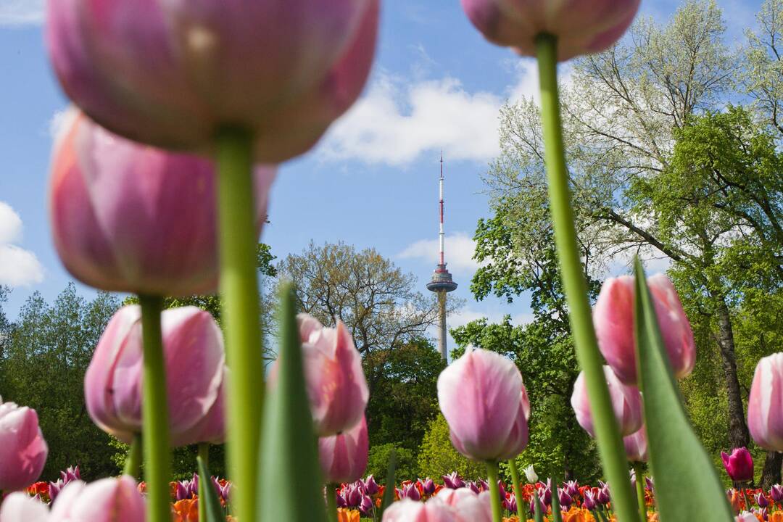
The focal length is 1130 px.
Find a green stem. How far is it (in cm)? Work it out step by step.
Pixel: (133, 457)
Edges: (130, 475), (138, 433)
Size in pixels = sqrt((138 - 130)**2 + (475 - 433)**2) = 43 px
Real size ~ 2.0 cm
Depth = focal length * real size / size in pixels = 1130 * 2.0 / 43 = 52.6 cm
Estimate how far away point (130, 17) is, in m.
0.503
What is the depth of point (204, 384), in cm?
52.4
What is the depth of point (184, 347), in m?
0.523
